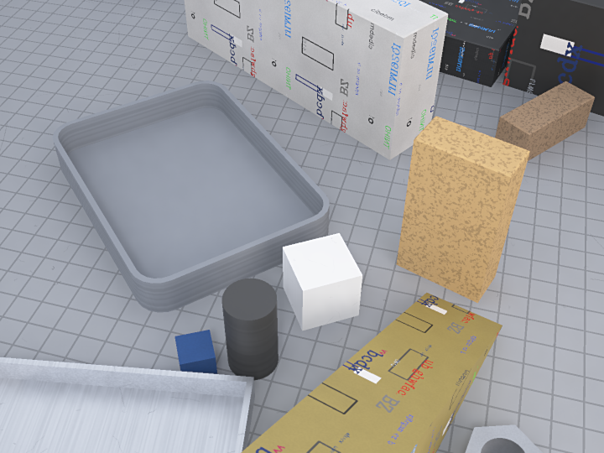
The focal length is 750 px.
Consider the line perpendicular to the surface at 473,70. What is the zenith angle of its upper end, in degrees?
90 degrees
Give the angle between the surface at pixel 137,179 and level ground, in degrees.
0 degrees
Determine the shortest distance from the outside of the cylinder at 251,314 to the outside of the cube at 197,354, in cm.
0.7cm
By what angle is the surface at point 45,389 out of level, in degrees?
0 degrees
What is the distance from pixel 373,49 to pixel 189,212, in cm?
14.9cm
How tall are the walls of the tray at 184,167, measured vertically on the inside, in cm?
2.0cm
